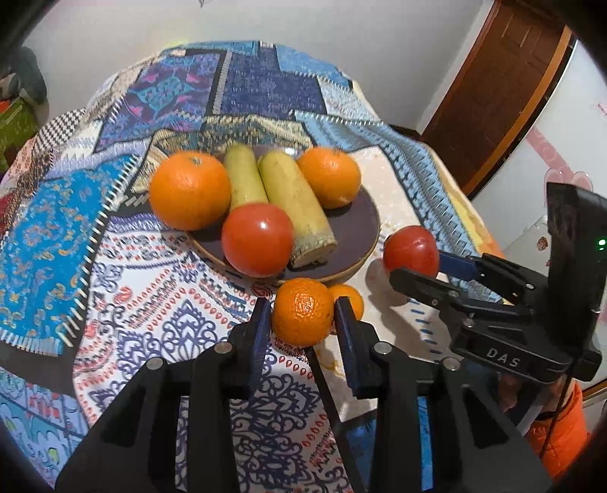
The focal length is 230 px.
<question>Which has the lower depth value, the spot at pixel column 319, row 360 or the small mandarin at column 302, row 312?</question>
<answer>The nearer one is the small mandarin at column 302, row 312.</answer>
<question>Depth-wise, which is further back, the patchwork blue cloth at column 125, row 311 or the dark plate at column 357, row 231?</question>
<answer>The more distant is the dark plate.</answer>
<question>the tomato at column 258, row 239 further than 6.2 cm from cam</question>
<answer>Yep</answer>
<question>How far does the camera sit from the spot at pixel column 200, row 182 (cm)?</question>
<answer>Looks like 14.0 cm.</answer>
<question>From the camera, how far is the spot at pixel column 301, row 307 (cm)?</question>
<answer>11.0 cm or so.</answer>
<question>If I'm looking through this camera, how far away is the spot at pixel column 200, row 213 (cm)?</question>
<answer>That's 14.5 cm.</answer>
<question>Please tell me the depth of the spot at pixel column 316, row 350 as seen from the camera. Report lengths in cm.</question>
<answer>It's roughly 14.9 cm from the lens.</answer>
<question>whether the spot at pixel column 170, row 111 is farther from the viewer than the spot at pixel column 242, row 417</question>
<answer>Yep</answer>
